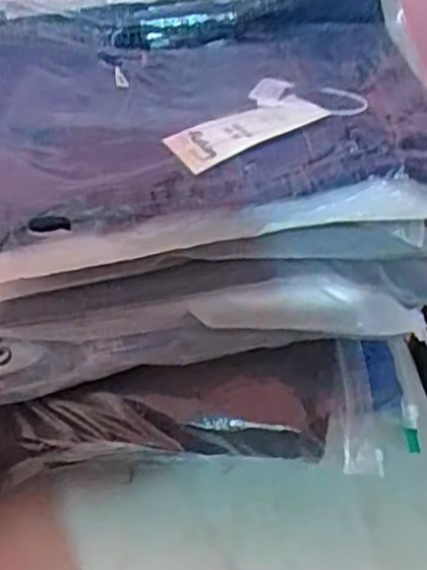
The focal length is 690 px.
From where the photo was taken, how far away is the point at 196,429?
1.729 ft

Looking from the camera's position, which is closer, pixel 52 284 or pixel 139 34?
pixel 52 284

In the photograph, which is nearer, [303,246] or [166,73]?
[303,246]

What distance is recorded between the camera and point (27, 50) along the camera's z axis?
614mm

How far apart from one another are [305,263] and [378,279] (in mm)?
60

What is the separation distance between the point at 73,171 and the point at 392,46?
1.004 ft

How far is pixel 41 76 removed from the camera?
618 mm

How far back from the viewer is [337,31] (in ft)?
2.133

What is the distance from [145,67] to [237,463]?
36.1cm

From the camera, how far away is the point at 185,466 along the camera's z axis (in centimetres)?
62.4

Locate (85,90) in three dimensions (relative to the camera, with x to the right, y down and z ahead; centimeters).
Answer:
(-10.7, -16.0, 59.1)

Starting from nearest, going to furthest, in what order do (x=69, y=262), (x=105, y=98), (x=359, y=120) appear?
(x=69, y=262)
(x=359, y=120)
(x=105, y=98)

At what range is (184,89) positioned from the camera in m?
0.592

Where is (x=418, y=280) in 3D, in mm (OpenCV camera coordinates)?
(155, -3, 535)

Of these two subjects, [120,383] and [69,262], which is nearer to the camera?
[69,262]

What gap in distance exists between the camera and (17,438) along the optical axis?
542mm

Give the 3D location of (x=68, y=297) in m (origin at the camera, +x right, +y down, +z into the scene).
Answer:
(-0.106, 0.009, 0.501)

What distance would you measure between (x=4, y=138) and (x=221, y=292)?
0.209 metres

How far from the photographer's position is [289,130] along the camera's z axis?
0.509 metres

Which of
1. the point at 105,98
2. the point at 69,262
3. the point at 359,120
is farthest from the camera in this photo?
the point at 105,98

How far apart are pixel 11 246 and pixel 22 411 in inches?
5.75

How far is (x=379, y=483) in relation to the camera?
2.031 feet

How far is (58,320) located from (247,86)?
0.229 m
